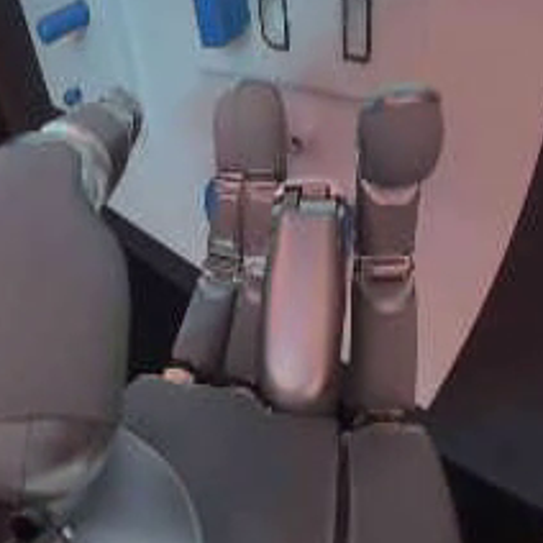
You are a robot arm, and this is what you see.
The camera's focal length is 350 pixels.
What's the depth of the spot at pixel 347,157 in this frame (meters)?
0.168m.
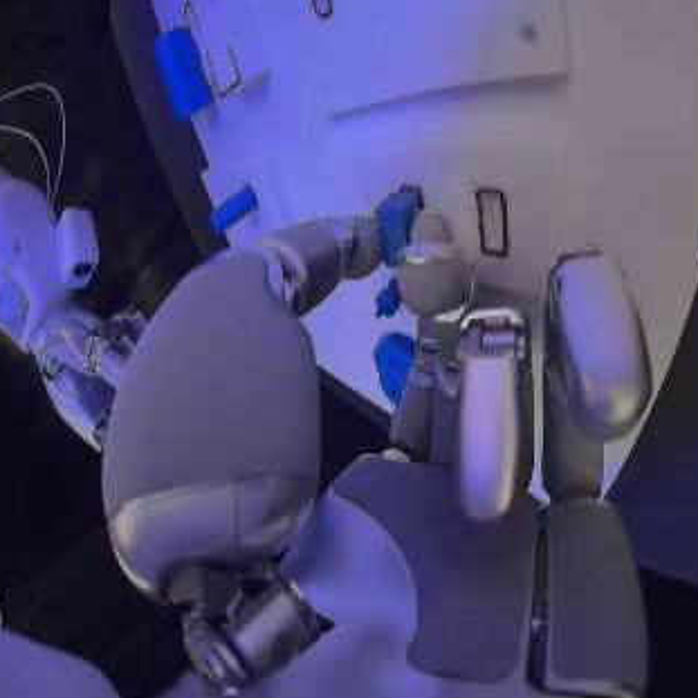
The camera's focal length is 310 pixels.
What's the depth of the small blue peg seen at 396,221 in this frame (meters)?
0.114m.
